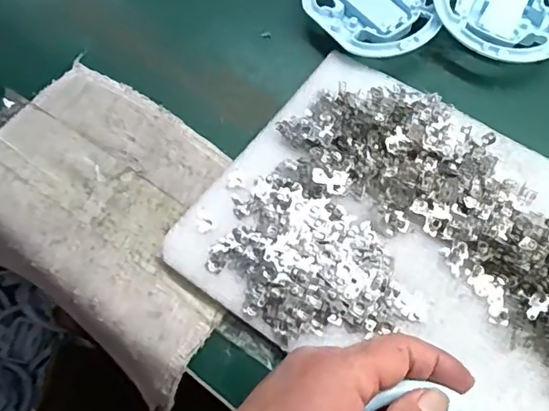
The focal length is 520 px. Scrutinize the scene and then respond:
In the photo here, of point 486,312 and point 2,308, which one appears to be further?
point 2,308

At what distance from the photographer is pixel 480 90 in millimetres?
354

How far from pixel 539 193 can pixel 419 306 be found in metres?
0.105

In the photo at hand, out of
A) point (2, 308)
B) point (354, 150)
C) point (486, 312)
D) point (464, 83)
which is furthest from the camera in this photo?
point (2, 308)

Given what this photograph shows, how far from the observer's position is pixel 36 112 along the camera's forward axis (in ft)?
1.267

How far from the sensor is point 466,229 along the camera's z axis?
29.9 cm

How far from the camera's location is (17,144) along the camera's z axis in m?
0.378

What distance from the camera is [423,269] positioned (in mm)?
302

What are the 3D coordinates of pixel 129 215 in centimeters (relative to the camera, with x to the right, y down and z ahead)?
(-8.9, 0.5, 34.1)

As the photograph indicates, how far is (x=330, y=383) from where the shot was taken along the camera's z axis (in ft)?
0.746

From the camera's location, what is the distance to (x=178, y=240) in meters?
0.320

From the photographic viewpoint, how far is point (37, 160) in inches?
14.52

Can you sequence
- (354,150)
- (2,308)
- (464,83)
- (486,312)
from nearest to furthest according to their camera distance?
(486,312), (354,150), (464,83), (2,308)

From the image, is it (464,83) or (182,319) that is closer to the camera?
(182,319)

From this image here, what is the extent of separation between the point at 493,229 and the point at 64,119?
295 mm

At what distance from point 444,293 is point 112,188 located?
0.714 feet

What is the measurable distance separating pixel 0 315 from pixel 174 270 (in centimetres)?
68.3

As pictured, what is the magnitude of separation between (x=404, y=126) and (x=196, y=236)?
14.2 centimetres

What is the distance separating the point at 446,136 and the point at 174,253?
7.10 inches

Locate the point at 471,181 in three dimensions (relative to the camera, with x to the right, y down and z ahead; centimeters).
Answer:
(12.0, -1.4, 30.8)

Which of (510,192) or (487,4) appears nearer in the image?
(510,192)

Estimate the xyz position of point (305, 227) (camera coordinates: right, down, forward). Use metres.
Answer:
(0.019, 0.013, 0.313)

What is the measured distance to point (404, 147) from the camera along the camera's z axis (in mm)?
313
